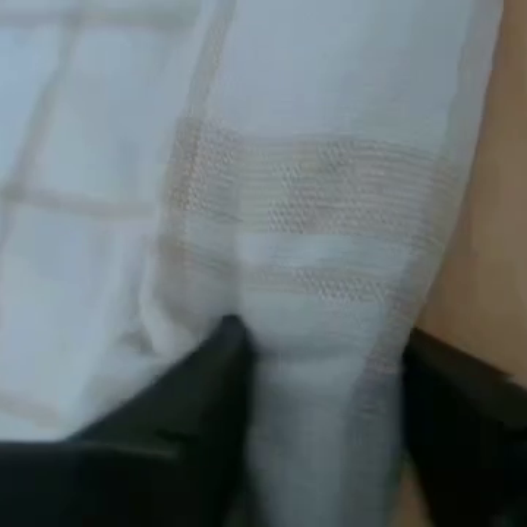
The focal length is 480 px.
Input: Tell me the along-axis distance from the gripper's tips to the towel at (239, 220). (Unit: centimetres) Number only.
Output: 1.5
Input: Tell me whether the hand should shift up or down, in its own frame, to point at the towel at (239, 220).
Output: up
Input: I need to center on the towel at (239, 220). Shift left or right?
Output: left
